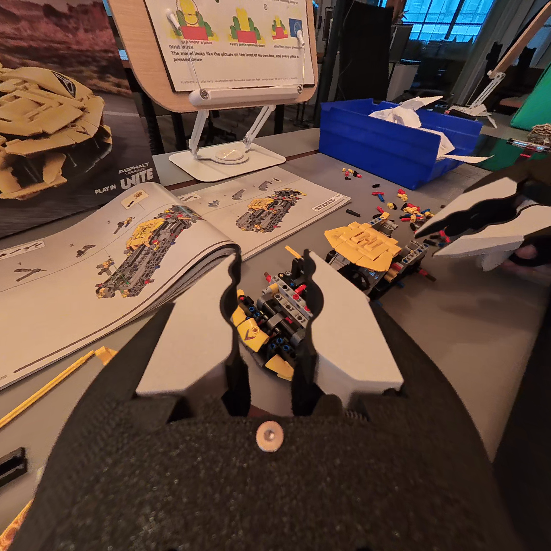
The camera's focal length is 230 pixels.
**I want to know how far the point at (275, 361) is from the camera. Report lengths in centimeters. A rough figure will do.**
About 19 cm.

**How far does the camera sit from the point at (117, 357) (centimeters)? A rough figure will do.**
About 7 cm.

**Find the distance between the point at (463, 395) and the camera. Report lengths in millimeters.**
About 191 mm.

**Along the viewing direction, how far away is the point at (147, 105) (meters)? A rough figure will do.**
About 1.55 m.

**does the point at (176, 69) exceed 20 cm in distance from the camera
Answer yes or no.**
Yes.

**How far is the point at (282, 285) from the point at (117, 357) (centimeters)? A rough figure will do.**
About 16 cm.

